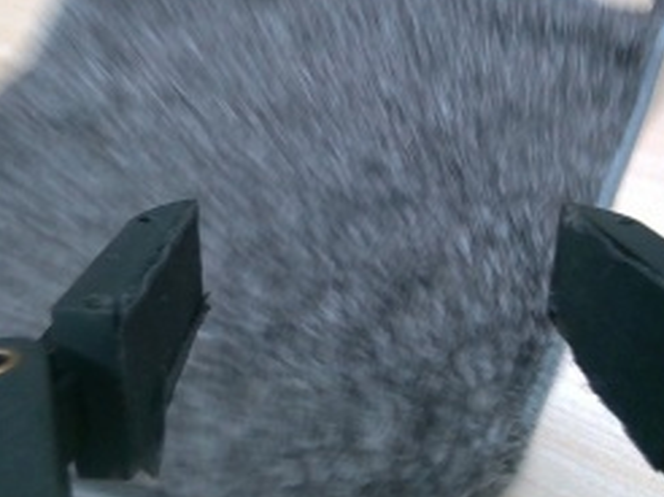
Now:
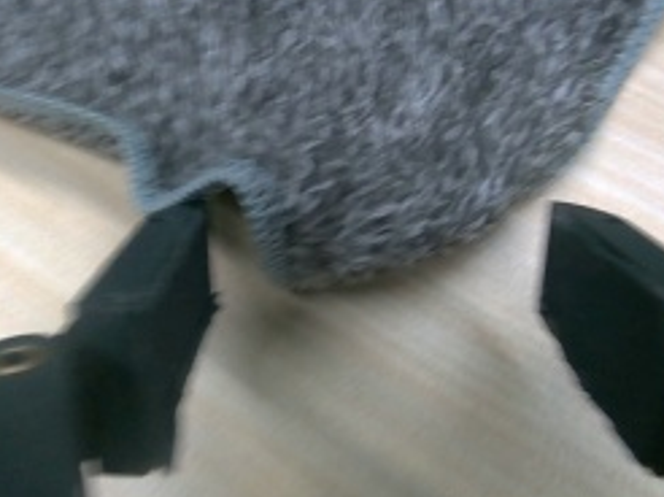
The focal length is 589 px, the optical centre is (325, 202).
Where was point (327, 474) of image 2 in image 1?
out of view
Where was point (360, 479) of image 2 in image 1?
out of view
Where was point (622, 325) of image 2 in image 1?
on the gripper
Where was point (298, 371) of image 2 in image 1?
out of view
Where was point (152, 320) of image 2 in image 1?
on the gripper
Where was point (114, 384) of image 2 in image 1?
on the gripper
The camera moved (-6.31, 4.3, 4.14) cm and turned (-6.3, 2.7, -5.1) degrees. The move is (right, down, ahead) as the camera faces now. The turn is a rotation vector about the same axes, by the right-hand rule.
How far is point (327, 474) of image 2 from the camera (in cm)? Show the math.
Match in image 1: out of view, so can't triangulate
Depth by eye ≈ 10.3 cm
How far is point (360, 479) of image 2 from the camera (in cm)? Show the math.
Match in image 1: out of view, so can't triangulate
Depth by eye ≈ 10.3 cm
